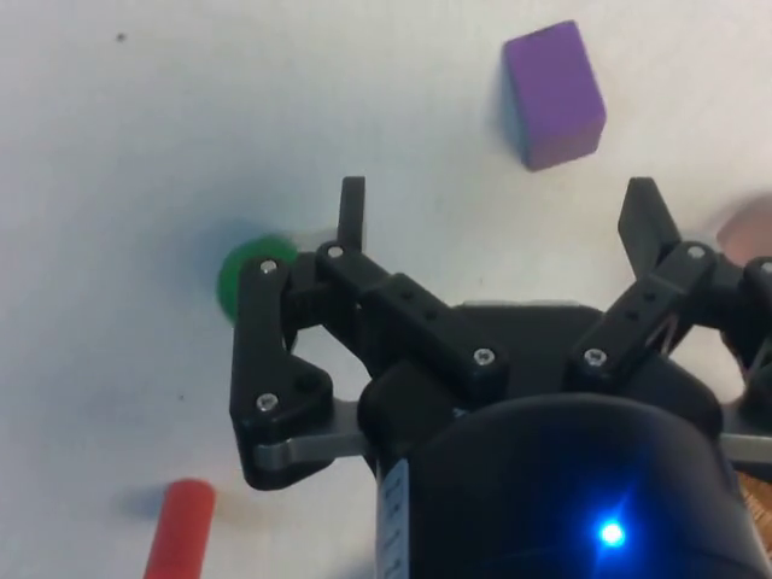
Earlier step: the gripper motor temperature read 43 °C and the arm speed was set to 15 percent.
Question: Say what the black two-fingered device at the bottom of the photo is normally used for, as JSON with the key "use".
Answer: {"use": "grasping and holding objects"}

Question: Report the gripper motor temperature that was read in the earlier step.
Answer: The gripper motor temperature read 43 °C.

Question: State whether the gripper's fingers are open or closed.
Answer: The gripper's fingers are open.

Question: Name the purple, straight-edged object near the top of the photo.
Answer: a purple block

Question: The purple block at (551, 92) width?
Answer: 2.9 centimeters

